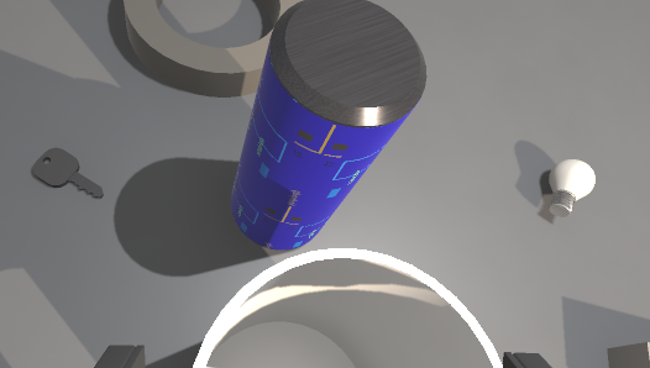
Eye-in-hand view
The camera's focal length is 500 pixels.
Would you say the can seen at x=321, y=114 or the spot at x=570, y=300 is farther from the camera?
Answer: Probably the spot at x=570, y=300.
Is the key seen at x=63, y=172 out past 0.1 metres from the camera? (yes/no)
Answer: Yes.
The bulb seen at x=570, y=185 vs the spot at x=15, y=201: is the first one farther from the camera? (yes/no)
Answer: Yes.
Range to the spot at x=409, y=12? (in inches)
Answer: 14.5 inches from the camera.
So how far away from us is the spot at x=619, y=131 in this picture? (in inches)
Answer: Close to 14.6 inches.
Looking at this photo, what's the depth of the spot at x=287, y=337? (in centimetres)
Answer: Roughly 24.4 centimetres.
